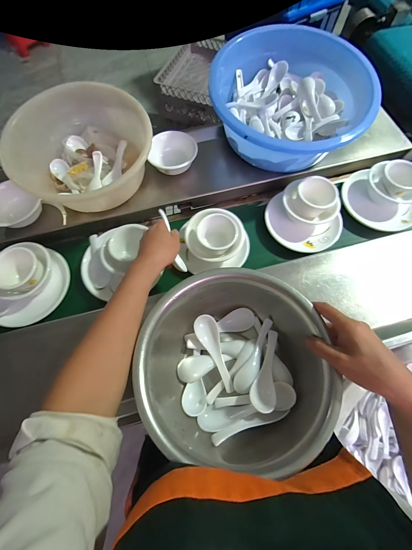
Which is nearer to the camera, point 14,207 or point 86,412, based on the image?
point 86,412

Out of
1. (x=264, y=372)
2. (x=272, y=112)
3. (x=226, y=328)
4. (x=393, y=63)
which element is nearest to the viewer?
(x=264, y=372)

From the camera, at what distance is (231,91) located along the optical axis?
22.15 inches

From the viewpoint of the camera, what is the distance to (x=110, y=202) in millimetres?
509

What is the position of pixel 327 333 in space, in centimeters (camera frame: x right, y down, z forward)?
(15.8, 7.6, 31.6)

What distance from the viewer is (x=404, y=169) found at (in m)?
0.502

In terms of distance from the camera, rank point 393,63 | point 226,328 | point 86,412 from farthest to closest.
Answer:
point 393,63 → point 226,328 → point 86,412

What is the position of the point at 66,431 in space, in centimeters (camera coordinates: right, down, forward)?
(-12.4, 13.9, 21.7)

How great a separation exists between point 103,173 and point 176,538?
0.572 metres

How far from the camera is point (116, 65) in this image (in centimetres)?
203.1

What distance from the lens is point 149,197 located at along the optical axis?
0.543 metres

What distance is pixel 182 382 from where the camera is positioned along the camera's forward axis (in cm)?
37.4

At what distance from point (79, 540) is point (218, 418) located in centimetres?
20.5

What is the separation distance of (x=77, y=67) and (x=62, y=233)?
2.356 m

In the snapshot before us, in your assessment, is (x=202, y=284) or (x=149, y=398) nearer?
(x=149, y=398)

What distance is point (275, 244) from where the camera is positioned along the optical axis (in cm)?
52.2

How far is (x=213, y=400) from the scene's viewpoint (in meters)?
0.356

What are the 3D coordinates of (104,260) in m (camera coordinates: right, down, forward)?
(-0.191, -0.027, 0.456)

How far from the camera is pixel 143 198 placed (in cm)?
54.0

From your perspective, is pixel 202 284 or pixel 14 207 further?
pixel 14 207

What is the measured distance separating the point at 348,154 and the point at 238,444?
2.135 ft

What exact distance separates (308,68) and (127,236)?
54.9 cm

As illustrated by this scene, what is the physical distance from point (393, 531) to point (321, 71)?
736mm
